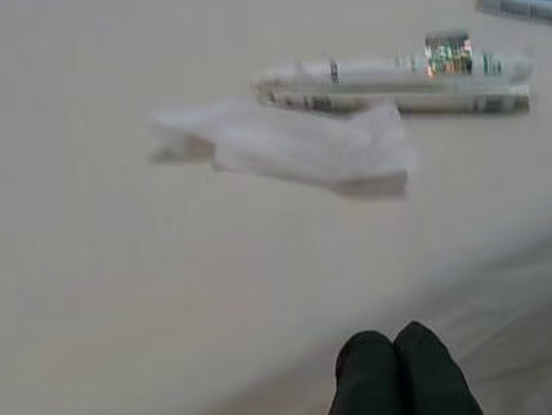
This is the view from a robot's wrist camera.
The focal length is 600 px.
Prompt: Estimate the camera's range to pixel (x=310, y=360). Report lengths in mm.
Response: approximately 206 mm

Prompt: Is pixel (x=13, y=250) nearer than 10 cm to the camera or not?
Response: no

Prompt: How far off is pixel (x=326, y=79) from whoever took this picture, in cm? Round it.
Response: approximately 28 cm

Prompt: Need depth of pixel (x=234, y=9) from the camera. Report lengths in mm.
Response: approximately 330 mm

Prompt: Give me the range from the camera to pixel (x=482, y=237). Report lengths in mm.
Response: approximately 234 mm

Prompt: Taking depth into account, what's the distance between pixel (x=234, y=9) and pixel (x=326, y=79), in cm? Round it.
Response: approximately 8 cm

